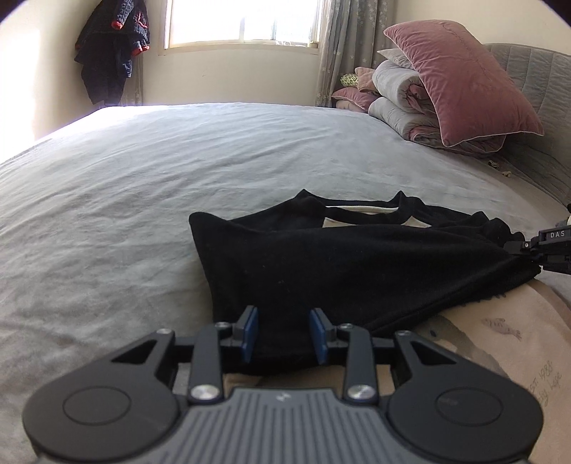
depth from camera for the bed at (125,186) 32.9 cm.
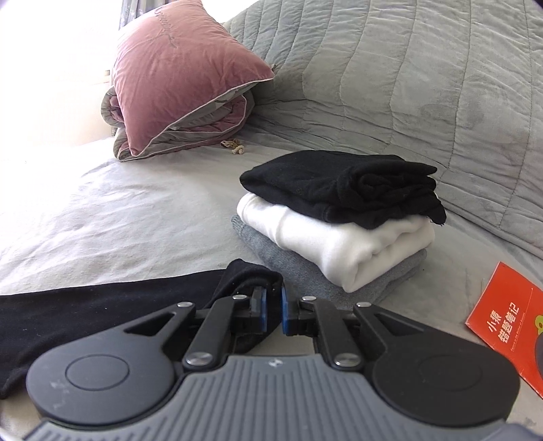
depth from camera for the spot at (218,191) 43.4 cm.
